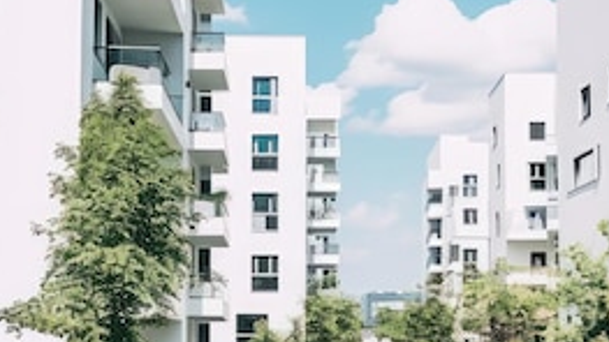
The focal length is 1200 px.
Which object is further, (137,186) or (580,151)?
(580,151)

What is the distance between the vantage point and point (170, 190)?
81.2 feet

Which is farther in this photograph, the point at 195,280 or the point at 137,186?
the point at 195,280

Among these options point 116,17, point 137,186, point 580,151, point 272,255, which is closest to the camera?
point 137,186

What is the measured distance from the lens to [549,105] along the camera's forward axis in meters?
72.5

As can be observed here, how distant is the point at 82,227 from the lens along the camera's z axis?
24.3 metres

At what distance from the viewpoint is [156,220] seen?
2482cm

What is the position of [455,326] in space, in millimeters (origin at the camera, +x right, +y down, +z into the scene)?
(7771, 8072, 61549)

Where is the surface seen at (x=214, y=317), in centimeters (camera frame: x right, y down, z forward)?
(-320, 522, 4230)

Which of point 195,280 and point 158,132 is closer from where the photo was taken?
point 158,132

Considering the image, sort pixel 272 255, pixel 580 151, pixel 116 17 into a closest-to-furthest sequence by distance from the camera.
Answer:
pixel 116 17 → pixel 580 151 → pixel 272 255

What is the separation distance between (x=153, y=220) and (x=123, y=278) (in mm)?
1560

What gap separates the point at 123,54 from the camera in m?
31.3

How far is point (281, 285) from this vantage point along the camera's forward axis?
61.6 meters

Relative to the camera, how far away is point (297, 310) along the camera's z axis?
203ft

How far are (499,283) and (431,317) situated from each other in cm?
456

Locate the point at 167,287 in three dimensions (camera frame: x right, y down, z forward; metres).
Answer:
(-2.85, 2.44, 24.88)

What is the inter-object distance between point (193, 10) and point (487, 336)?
27459mm

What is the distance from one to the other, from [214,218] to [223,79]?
4.86m

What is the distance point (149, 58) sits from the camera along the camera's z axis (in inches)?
1236

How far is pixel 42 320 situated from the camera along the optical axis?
79.0ft

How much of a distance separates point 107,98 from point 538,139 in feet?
159

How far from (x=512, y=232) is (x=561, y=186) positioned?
62.7ft
